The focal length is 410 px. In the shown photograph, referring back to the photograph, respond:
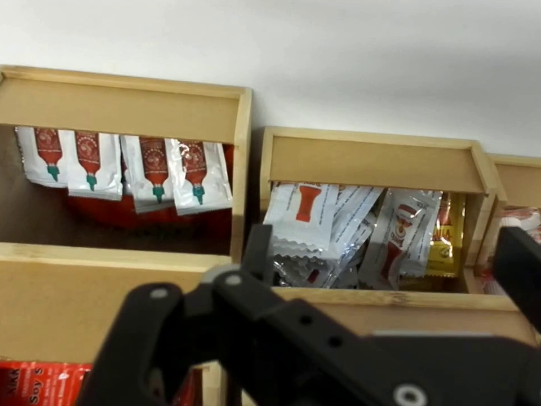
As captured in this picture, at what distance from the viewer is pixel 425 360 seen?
0.284 feet

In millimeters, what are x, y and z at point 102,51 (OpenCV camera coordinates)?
(-105, -95, 269)

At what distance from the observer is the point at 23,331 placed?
0.618 feet

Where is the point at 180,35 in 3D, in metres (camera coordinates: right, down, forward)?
(-0.055, -0.102, 0.257)

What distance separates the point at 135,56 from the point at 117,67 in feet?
0.054

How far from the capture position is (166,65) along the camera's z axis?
0.274 meters

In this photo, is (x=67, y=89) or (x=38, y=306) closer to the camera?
(x=38, y=306)

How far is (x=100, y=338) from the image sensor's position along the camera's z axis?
0.608 feet

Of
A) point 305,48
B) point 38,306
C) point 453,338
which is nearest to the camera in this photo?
point 453,338

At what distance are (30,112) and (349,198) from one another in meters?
0.210

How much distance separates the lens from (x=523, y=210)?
1.003 feet

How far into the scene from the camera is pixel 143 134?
25.6cm

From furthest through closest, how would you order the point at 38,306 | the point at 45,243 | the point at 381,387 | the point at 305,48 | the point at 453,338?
1. the point at 45,243
2. the point at 305,48
3. the point at 38,306
4. the point at 453,338
5. the point at 381,387

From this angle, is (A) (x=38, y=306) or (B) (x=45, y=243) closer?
(A) (x=38, y=306)

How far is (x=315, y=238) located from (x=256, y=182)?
0.065 meters

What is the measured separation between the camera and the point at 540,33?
239 millimetres

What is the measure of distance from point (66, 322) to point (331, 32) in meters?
0.209

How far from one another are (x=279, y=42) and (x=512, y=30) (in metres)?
0.141

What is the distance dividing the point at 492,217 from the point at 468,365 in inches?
9.62

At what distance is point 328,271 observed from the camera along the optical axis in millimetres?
294

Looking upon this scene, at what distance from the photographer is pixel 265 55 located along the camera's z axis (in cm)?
26.3

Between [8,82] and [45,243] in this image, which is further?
[45,243]

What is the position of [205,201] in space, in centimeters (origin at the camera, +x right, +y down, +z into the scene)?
(-4.4, -0.1, 28.5)
